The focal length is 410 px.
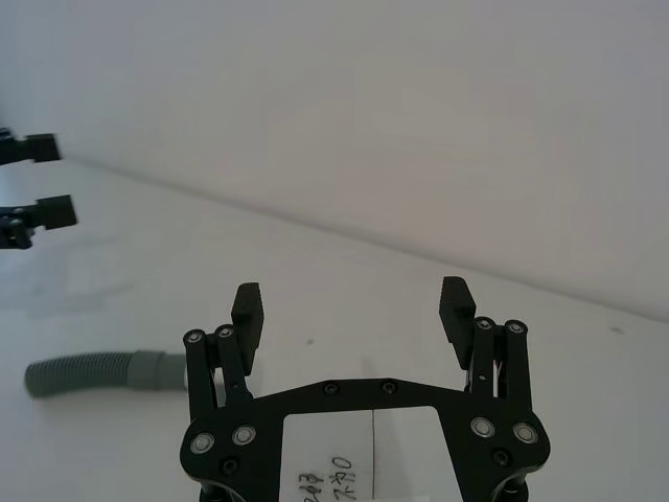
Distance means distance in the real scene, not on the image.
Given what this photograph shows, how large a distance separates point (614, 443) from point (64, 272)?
1.467ft

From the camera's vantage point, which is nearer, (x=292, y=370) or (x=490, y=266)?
(x=292, y=370)

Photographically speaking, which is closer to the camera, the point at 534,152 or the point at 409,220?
the point at 534,152

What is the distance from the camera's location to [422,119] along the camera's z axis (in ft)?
1.136

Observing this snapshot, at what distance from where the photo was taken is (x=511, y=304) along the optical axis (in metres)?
0.361

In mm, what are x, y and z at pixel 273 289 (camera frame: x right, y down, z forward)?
(-56, 34, 362)

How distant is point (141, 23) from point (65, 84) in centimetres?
16.0

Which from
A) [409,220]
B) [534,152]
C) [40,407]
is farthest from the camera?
[409,220]

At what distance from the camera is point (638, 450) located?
0.845 feet

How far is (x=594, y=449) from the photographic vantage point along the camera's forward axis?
25.6 cm

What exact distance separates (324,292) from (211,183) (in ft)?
0.685

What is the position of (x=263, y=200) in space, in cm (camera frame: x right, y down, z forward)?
(-8.1, -5.6, 45.7)

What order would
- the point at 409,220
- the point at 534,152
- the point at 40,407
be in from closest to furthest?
the point at 40,407
the point at 534,152
the point at 409,220

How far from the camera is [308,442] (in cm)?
10.1

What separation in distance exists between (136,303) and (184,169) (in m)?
0.199

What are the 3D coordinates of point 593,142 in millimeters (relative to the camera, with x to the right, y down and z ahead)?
(194, -82, 307)

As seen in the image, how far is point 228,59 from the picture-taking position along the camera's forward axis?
1.263ft

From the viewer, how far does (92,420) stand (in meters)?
0.252

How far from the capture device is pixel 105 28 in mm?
421

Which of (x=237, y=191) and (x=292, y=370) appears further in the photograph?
(x=237, y=191)

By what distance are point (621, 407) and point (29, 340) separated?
426mm

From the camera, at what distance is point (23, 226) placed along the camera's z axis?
297mm

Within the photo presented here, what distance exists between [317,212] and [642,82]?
0.953 feet
